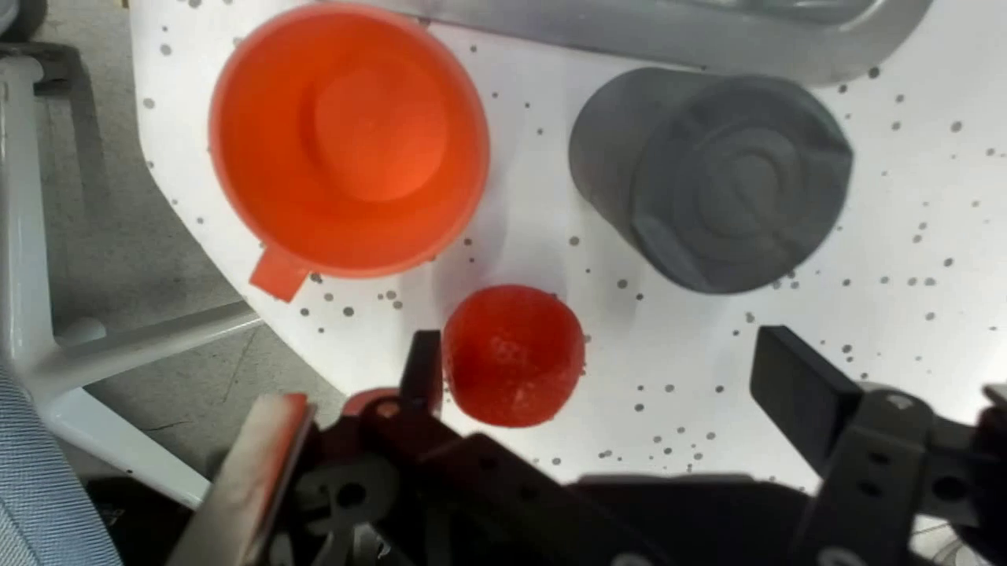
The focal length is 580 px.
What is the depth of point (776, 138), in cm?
10.7
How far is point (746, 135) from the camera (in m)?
0.11
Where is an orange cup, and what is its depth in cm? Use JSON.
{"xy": [351, 134], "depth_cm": 15.6}
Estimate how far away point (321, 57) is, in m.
0.14
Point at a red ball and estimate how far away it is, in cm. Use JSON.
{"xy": [512, 331], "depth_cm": 15.1}
